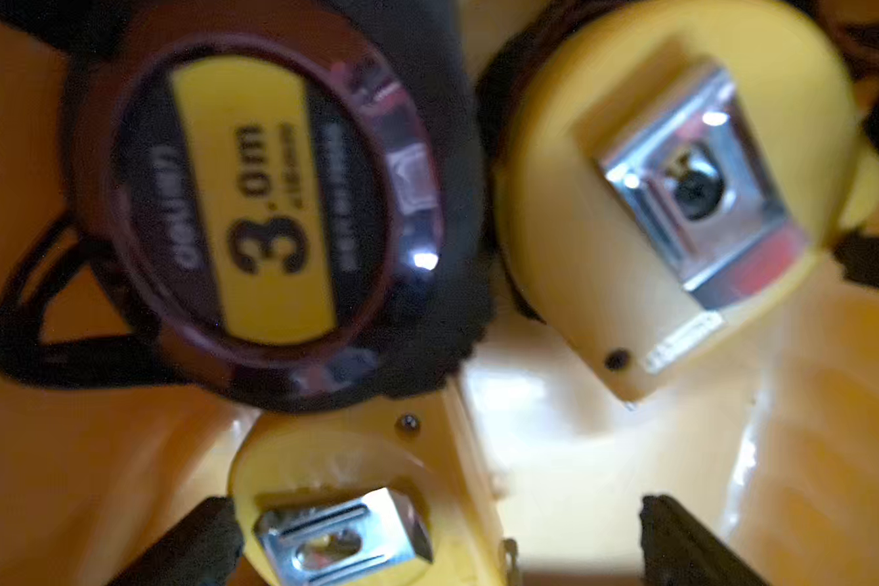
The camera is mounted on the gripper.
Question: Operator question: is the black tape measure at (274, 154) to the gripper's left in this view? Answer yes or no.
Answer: yes

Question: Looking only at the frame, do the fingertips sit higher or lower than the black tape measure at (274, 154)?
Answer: lower

